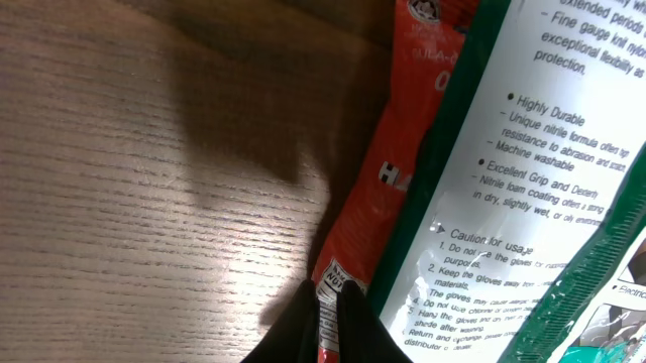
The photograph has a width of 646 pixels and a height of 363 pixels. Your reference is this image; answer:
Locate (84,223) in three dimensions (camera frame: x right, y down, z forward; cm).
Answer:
(-8.2, 1.4, 11.1)

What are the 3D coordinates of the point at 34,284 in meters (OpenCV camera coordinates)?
(-0.103, 0.036, 0.114)

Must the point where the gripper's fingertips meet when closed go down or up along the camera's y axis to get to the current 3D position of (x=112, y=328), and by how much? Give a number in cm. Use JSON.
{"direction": "down", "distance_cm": 2.3}

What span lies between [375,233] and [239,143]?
2.17 inches

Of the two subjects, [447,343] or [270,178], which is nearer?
[447,343]

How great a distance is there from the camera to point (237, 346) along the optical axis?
0.141m

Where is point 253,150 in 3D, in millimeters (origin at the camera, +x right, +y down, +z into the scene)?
(-25, -11, 114)

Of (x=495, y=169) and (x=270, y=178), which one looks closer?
(x=495, y=169)

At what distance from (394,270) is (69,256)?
111 mm

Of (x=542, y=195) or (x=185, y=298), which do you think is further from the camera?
(x=185, y=298)

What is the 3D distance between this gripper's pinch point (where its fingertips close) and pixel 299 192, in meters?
0.041

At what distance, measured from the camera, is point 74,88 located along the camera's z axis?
0.318ft

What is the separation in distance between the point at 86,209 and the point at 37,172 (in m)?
0.017

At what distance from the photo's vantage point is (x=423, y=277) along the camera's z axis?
0.089m

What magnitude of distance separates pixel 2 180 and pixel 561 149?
0.533 feet

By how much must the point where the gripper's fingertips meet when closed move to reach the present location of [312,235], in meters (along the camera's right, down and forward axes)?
(-0.004, -0.013, 0.034)

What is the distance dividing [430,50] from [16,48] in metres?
0.113

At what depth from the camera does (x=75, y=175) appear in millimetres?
105

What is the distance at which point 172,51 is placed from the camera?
3.89 inches

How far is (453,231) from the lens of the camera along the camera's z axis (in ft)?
0.280

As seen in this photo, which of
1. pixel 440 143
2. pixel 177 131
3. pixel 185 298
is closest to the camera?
pixel 440 143

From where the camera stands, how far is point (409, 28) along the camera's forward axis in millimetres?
86

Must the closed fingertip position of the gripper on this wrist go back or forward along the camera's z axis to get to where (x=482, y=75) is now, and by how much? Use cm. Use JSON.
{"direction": "back", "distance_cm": 2.0}

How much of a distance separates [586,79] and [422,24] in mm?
41

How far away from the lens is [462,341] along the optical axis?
10.0cm

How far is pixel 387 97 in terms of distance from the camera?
0.116m

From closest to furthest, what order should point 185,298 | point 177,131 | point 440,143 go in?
1. point 440,143
2. point 177,131
3. point 185,298
